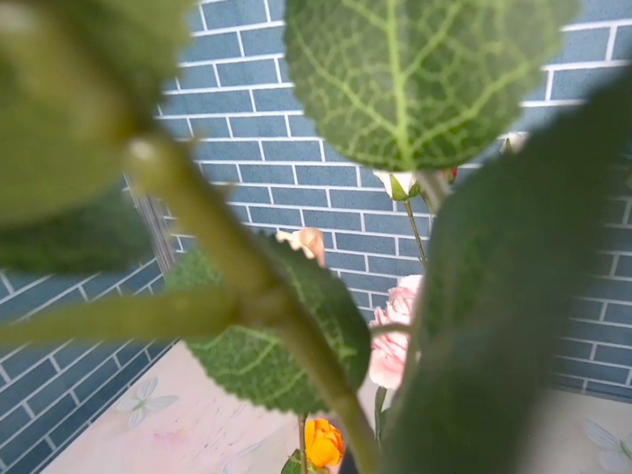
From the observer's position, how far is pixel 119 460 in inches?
26.32

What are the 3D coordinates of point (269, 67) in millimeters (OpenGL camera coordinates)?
(-71, 262, -624)

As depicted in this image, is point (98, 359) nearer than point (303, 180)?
No

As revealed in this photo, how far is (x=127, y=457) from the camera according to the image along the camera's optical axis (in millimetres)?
671

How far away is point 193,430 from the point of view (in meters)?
0.689

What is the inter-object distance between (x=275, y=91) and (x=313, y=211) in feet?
0.690

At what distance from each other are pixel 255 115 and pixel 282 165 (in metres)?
0.093

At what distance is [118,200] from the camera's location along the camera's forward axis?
8.1 cm

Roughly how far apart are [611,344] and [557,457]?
202 millimetres

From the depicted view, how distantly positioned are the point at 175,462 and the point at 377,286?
44.4cm

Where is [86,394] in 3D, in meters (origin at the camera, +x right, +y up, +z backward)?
(-0.447, -0.294, -0.802)

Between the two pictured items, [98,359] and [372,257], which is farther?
[98,359]

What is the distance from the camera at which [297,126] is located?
0.647m

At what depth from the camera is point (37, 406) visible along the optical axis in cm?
72.8

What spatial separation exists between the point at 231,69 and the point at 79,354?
1.942 feet

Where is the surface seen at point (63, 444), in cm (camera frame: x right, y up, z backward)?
(-47.0, -36.9, -77.0)

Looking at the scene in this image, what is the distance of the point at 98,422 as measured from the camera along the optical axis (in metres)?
0.751

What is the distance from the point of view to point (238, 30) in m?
0.622

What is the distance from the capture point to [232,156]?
0.741m

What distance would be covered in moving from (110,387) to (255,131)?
59.6 cm
